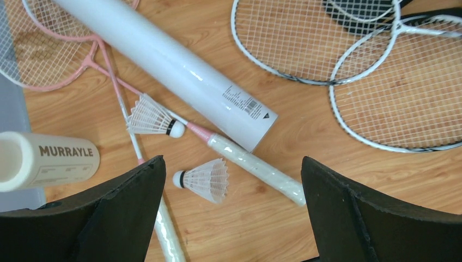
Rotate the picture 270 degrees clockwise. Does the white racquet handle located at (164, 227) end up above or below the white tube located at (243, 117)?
below

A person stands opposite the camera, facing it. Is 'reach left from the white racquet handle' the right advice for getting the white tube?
yes

